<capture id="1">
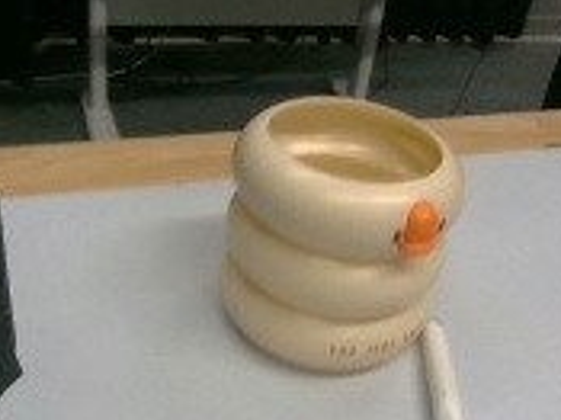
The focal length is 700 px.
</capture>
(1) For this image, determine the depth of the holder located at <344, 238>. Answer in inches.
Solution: approx. 10.9 inches
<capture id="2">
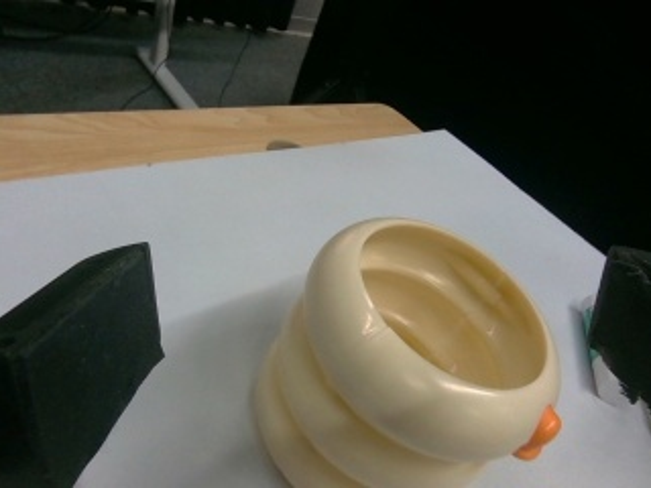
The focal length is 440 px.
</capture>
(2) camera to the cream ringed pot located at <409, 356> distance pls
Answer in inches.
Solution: approx. 5.2 inches
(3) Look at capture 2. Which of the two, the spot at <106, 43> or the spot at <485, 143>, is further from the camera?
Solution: the spot at <106, 43>
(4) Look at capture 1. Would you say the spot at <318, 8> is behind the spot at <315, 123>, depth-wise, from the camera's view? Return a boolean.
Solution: true
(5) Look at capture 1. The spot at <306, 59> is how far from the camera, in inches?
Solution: approx. 93.3 inches
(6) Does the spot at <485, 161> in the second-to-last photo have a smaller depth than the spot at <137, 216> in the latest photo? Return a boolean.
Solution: false
